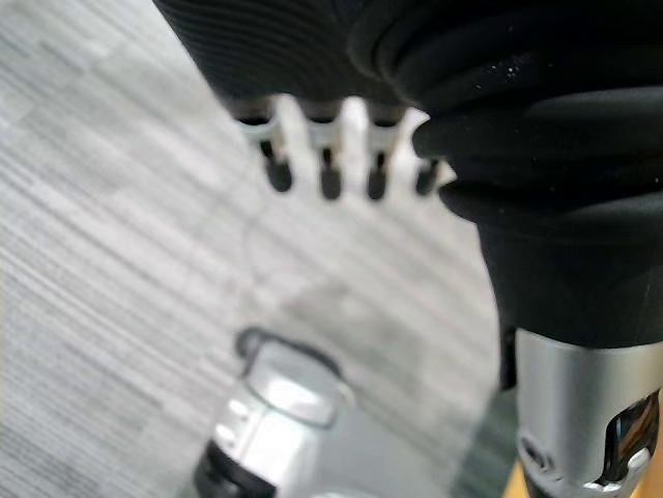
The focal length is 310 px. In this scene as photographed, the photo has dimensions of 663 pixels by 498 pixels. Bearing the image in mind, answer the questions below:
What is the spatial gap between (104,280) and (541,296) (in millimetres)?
558

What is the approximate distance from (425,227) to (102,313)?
22.07 inches

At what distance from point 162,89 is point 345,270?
1.463ft

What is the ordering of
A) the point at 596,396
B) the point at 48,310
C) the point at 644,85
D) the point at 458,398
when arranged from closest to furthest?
the point at 644,85, the point at 596,396, the point at 48,310, the point at 458,398

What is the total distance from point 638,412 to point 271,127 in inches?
5.84

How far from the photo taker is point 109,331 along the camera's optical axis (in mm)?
450

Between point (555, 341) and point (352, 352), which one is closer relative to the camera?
point (555, 341)

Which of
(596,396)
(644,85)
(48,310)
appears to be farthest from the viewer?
(48,310)

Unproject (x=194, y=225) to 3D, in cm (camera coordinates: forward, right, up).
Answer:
(50.7, -24.0, 5.4)

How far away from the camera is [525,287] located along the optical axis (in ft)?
0.206

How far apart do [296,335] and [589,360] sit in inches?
18.80

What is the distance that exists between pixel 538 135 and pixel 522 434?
3.12 inches

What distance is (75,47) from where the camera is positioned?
1.670 feet

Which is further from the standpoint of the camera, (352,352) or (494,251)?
(352,352)

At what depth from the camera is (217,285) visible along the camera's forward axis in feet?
1.629

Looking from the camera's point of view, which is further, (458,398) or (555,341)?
(458,398)

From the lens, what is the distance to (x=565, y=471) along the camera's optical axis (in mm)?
81

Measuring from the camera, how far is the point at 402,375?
21.32 inches

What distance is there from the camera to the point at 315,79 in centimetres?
9.4

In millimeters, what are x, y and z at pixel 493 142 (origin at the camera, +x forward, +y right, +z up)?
(51, 25, 19)

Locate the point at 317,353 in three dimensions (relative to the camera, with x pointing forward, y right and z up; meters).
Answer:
(0.513, -0.039, -0.156)

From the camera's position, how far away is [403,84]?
0.213ft

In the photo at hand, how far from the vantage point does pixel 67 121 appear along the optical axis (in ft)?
1.585
